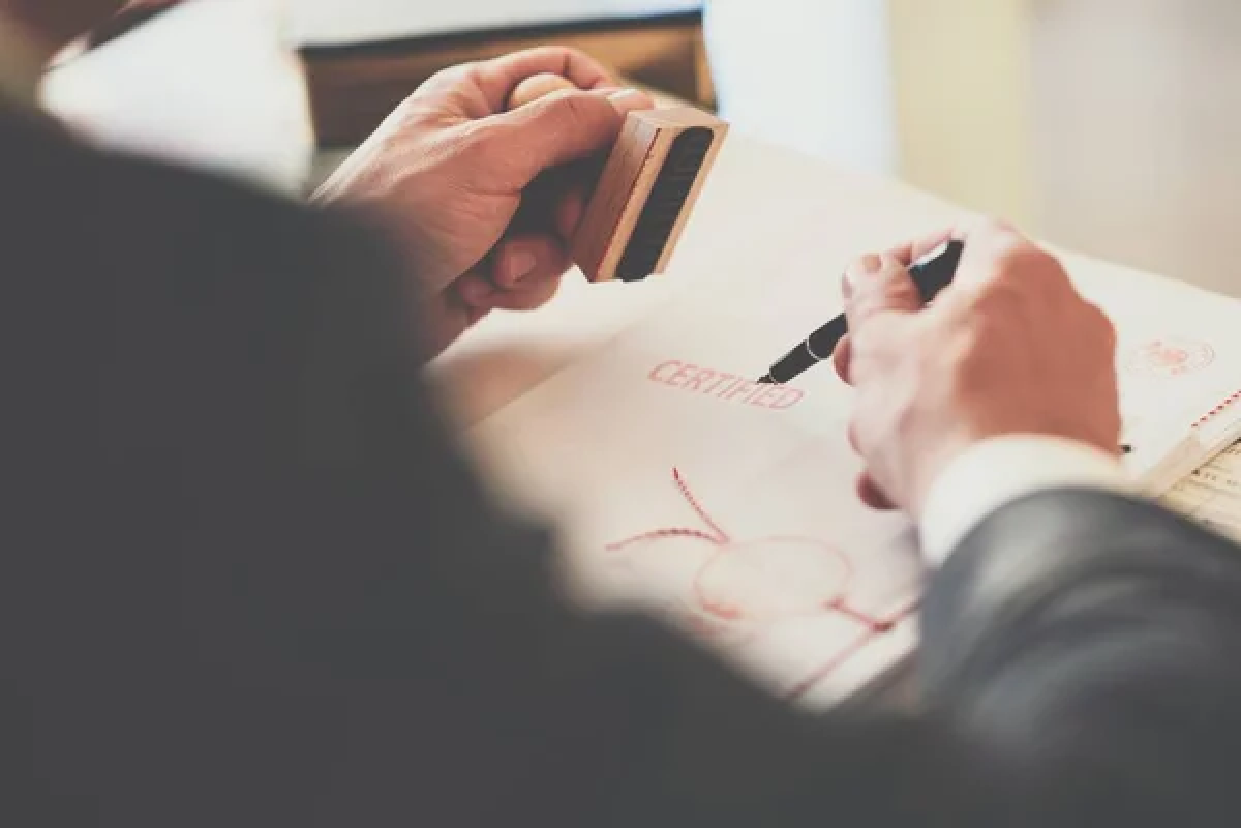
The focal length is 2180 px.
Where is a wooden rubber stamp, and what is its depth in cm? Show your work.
Location: (640, 187)
Endpoints: (623, 280), (652, 110)
Apparent size = √((652 - 623)² + (280 - 110)²) = 172 px
Physical size ≈ 7.3 cm
Distance = focal length × physical size / apparent size = 2180 × 7.3 / 172 = 92.5 cm
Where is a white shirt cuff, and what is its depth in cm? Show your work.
Location: (1008, 483)
Endpoints: (921, 518), (1105, 452)
Apparent size = √((1105 - 921)² + (518 - 452)²) = 195 px
Physical size ≈ 6.4 cm
Distance = focal length × physical size / apparent size = 2180 × 6.4 / 195 = 71.5 cm
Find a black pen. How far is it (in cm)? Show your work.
Location: (838, 326)
Endpoints: (760, 381), (962, 249)
Apparent size = √((962 - 760)² + (381 - 249)²) = 241 px
Physical size ≈ 9.8 cm
Distance = focal length × physical size / apparent size = 2180 × 9.8 / 241 = 88.6 cm
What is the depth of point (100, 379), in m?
0.54
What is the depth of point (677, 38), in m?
1.29
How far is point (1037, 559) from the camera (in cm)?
65.5
